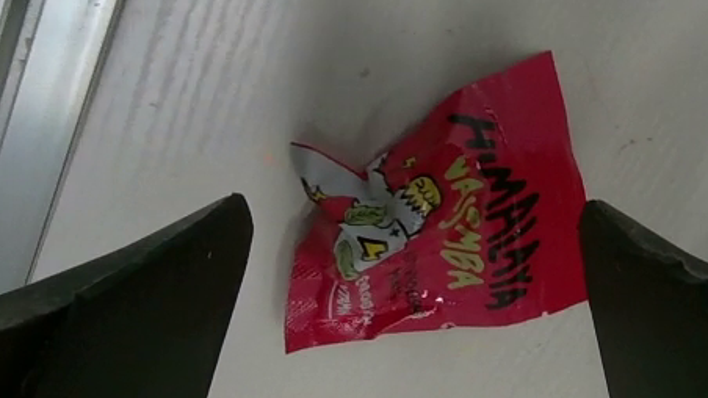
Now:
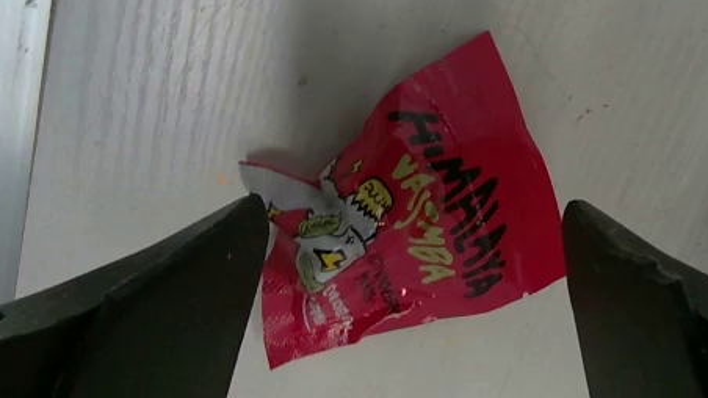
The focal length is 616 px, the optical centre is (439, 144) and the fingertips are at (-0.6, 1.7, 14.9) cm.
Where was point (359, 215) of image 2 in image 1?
[407, 209]
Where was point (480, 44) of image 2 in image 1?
[540, 62]
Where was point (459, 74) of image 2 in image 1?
[518, 87]
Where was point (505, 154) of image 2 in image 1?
[549, 171]
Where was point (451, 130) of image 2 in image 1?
[505, 140]
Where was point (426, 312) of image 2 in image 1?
[446, 318]
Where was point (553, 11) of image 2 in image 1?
[611, 41]
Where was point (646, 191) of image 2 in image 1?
[674, 228]
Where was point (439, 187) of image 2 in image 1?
[485, 193]
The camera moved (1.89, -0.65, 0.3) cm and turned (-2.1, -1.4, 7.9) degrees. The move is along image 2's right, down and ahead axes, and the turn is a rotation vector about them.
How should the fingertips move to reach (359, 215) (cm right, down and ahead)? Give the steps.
Same point in image 1: (407, 209)
Lens distortion: small
With the camera's turn undone = (407, 209) rotated by (2.1, 1.4, -7.9) degrees = (430, 189)
Parallax in x = 430 - 359 = 71 px
Pixels from centre = 430 - 439 = -9 px
Depth = (focal length * move right - pixels from centre * move ahead) / parallax = (616 * 1.89 - (-9) * 0.3) / 71 = (1164.24 - (-2.7)) / 71 = 1166.94 / 71 = 16.4 cm
Right of the camera = (x - centre x) * depth / focal length = (359 - 439) * 16.4 / 616 = -2.1 cm
Down from the camera = (y - centre y) * depth / focal length = (215 - 144) * 16.4 / 616 = 1.9 cm
Offset = (right, down, depth) - fingertips = (-2.1, 1.9, 16.4) - (-0.6, 1.7, 14.9) = (-1.5, 0.2, 1.5) cm
Between the fingers? maybe
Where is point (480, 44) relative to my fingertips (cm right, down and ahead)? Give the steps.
Same point in image 1: (540, 62)
Lens distortion: small
With the camera's turn undone = (540, 62) rotated by (2.1, 1.4, -7.9) degrees = (542, 24)
Parallax in x = 542 - 480 = 62 px
Pixels from centre = 542 - 439 = 103 px
Depth = (focal length * move right - pixels from centre * move ahead) / parallax = (616 * 1.89 - 103 * 0.3) / 62 = (1164.24 - 30.9) / 62 = 1133.34 / 62 = 18.3 cm
Right of the camera = (x - centre x) * depth / focal length = (480 - 439) * 18.3 / 616 = 1.2 cm
Down from the camera = (y - centre y) * depth / focal length = (44 - 144) * 18.3 / 616 = -3.0 cm
Offset = (right, down, depth) - fingertips = (1.2, -3.0, 18.3) - (-0.6, 1.7, 14.9) = (1.8, -4.7, 3.4) cm
Between the fingers? no
